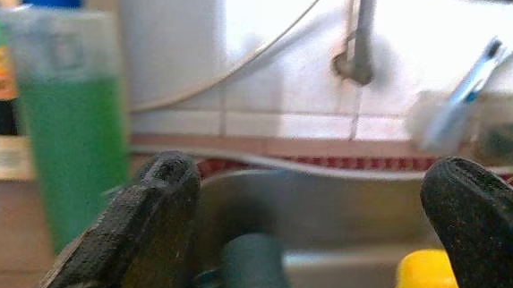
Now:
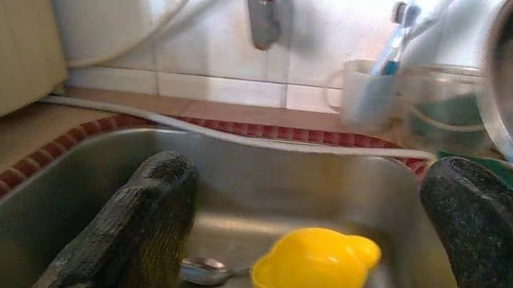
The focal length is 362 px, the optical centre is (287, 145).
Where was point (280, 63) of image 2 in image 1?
[353, 97]
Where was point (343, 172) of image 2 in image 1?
hidden
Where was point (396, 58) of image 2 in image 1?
[477, 88]
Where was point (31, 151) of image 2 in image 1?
hidden
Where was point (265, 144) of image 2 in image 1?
[369, 176]
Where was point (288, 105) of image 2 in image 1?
[357, 136]
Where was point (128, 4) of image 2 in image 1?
[203, 42]
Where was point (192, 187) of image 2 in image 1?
on the gripper
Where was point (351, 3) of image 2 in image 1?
[421, 39]
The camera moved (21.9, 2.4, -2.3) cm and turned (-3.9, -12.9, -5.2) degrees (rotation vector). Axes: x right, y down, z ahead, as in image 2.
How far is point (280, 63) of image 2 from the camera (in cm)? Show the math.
Same point in image 1: (353, 97)
Lens distortion: small
Corrected for the turn = (353, 97) rotated by (3.9, 12.9, 5.2) degrees = (449, 78)
Disparity in x = 449 - 280 = 169 px
Pixels from centre = 449 - 287 = 162 px
Depth = (focal length × move right - pixels from centre × move ahead) / disparity = (362 × 21.9 - 162 × (-2.3)) / 169 = (7927.8 - (-372.6)) / 169 = 8300.4 / 169 = 49.1 cm
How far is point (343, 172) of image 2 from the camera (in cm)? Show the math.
Same point in image 1: hidden, so can't triangulate
Depth ≈ 44.6 cm
